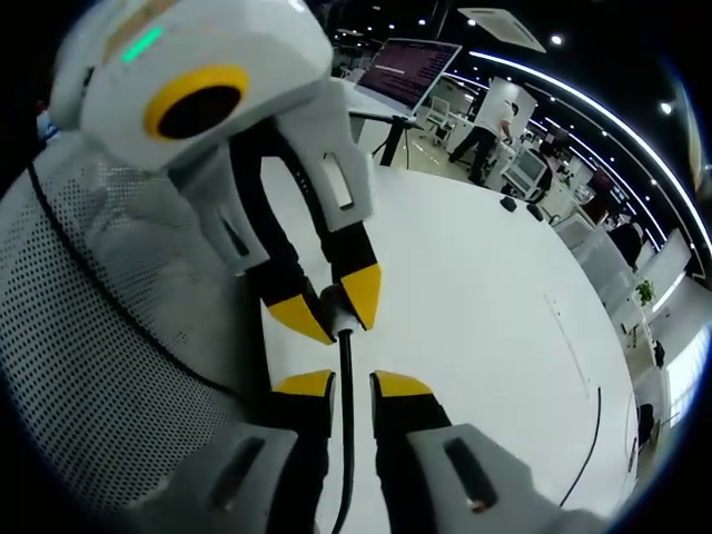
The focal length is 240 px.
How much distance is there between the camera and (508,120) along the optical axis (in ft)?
7.45

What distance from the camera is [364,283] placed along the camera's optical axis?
0.386 ft

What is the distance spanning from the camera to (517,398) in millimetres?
240

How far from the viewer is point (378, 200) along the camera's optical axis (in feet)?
1.45

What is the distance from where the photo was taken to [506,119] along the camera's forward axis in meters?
2.28

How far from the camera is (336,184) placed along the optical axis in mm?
96

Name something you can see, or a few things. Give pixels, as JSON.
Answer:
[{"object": "cable", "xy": [343, 368]}]

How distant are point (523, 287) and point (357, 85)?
2.519ft

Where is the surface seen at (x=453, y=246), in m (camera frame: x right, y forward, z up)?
(0.182, 0.417, 0.045)

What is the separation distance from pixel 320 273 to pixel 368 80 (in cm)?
66.0

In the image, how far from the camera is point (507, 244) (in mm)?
506

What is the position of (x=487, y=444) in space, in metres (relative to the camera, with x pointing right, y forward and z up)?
(0.036, 0.044, -0.048)

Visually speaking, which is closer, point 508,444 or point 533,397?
point 508,444

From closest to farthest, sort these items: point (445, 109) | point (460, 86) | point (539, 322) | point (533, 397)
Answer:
1. point (533, 397)
2. point (539, 322)
3. point (445, 109)
4. point (460, 86)

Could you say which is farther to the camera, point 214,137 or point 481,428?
point 481,428

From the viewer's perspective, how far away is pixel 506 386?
0.25m

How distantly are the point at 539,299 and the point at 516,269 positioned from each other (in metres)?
0.09
